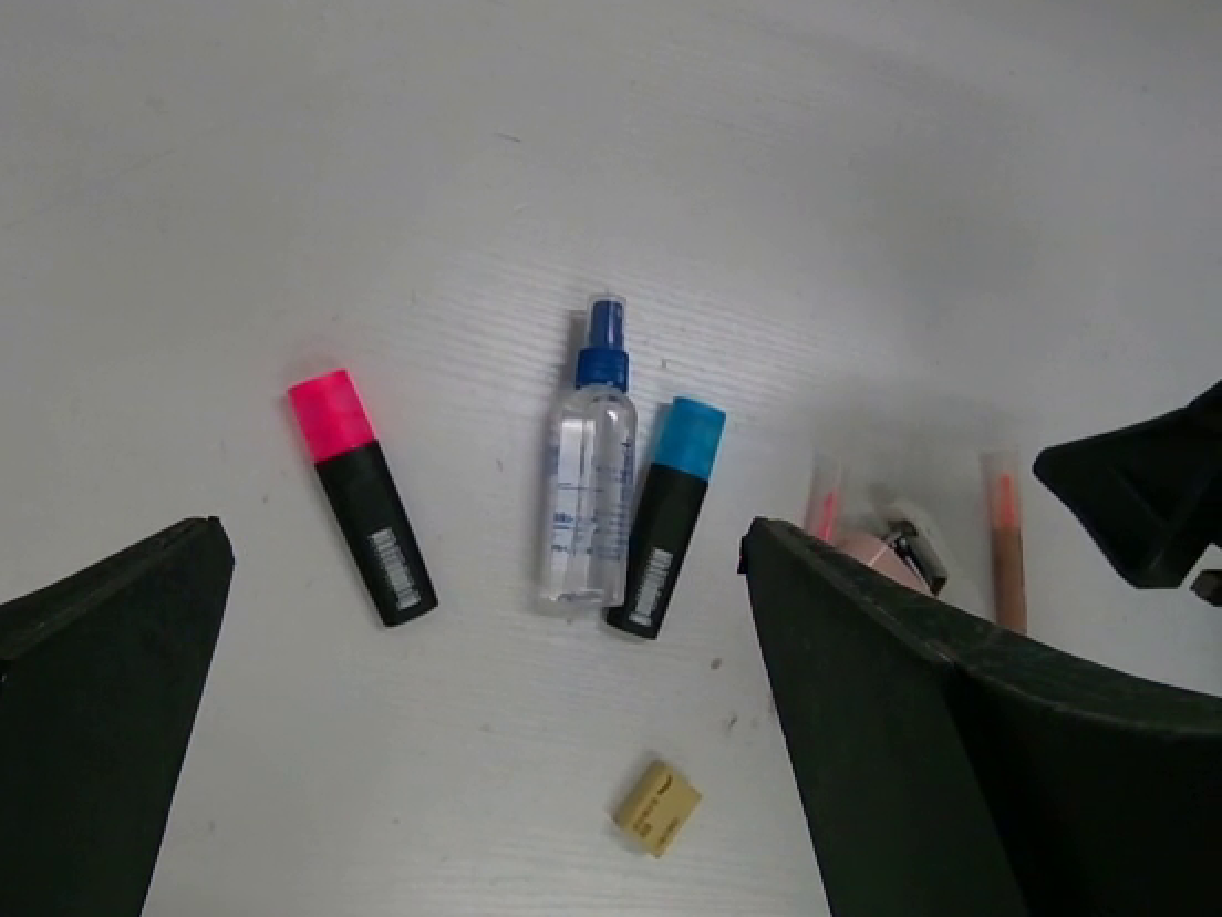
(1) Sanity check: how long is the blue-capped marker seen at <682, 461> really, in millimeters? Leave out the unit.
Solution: 103
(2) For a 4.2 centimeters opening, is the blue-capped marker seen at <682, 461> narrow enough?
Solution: yes
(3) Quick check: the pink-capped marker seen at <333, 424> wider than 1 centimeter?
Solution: yes
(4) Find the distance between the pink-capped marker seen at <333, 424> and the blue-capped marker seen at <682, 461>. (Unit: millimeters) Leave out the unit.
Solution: 150
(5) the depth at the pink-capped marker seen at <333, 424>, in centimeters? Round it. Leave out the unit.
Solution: 34
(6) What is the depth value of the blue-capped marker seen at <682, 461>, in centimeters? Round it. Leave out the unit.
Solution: 38
